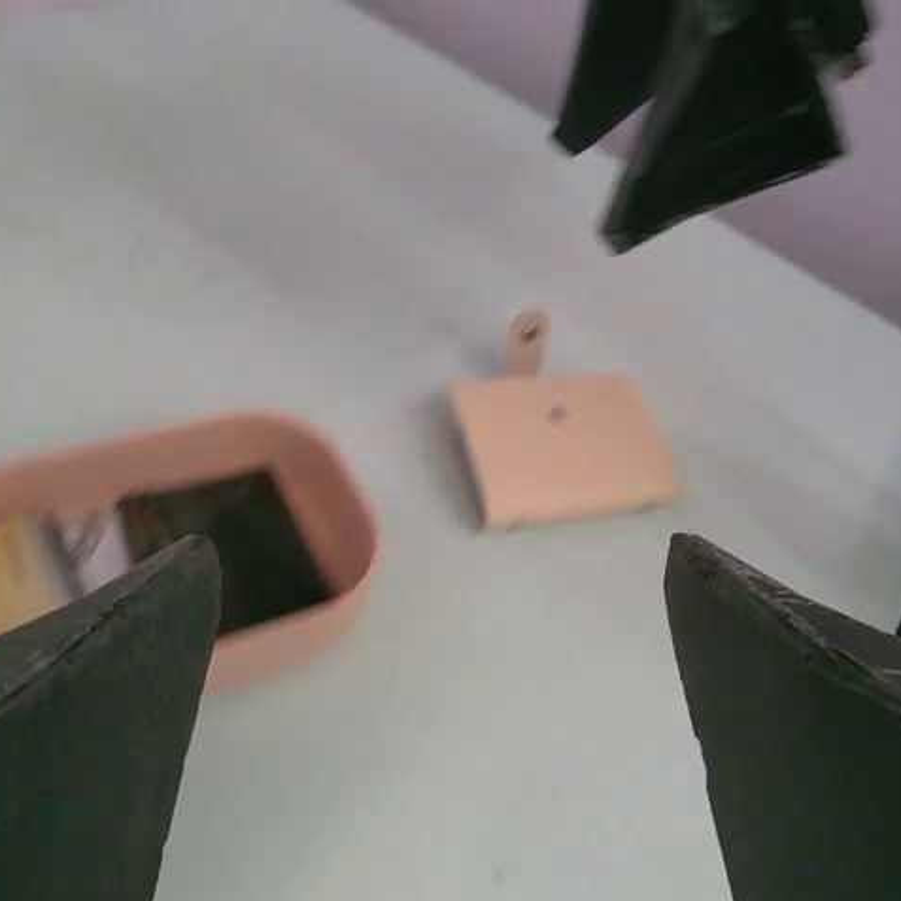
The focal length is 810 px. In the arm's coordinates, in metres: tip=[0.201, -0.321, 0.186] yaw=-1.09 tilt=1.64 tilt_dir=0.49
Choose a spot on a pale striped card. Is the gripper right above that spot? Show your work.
Pale striped card: at (84, 544)
Where the gripper would land: (324, 857)
Offset right in the picture: about -0.106 m
Offset up in the picture: about 0.104 m
Picture right, in the arm's axes = (cos(yaw), sin(yaw)) = (cos(-1.09), sin(-1.09)) = (0.462, -0.887)
Picture up, in the arm's axes = (-sin(yaw), cos(yaw)) = (0.887, 0.462)
Move = offset right * picture right + offset up * picture up = -0.106 * (0.462, -0.887) + 0.104 * (0.887, 0.462) = (0.043, 0.142) m
New position = tip + move = (0.201, -0.321) + (0.043, 0.142) = (0.244, -0.179) m
Distance to move = sqrt(0.043^2 + 0.142^2) = 0.148 m
Lined up (within 0.02 m)? 0.148 >= 0.02, so no
